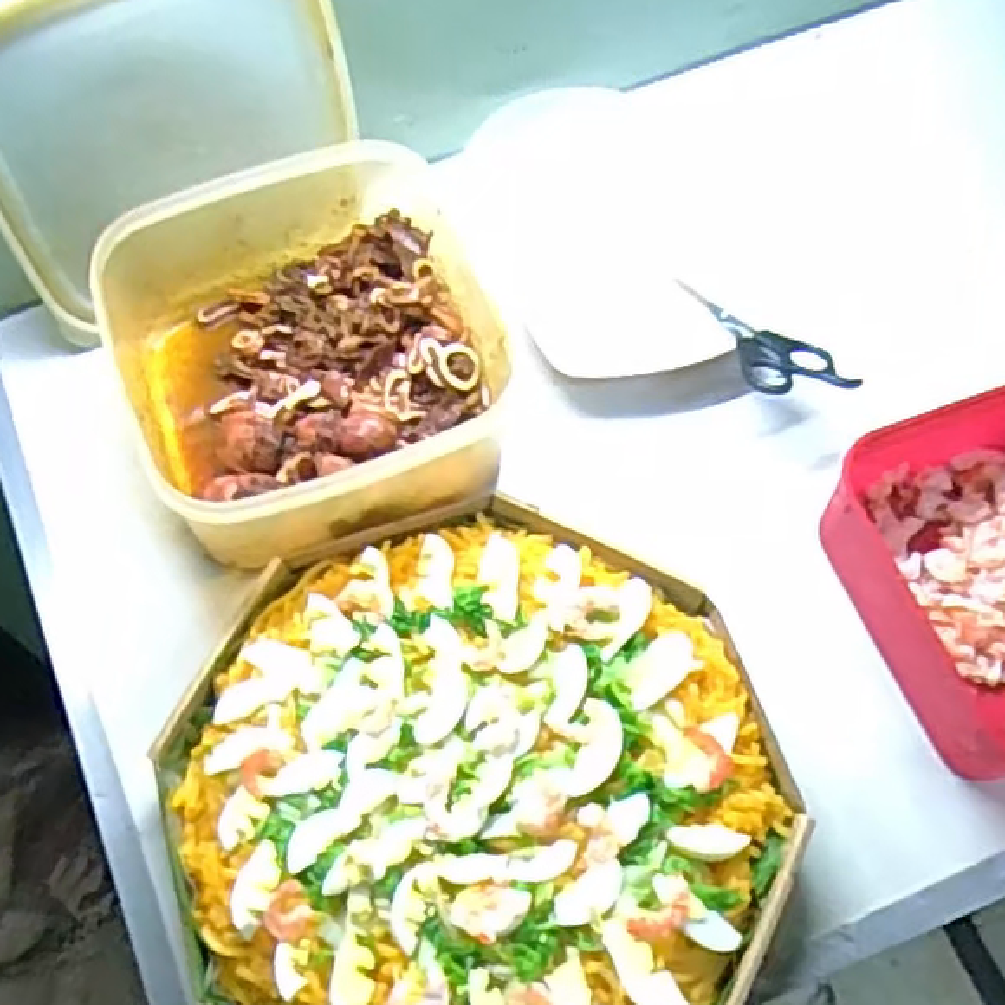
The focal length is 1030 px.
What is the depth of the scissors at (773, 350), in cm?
62.3
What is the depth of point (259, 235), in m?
0.56
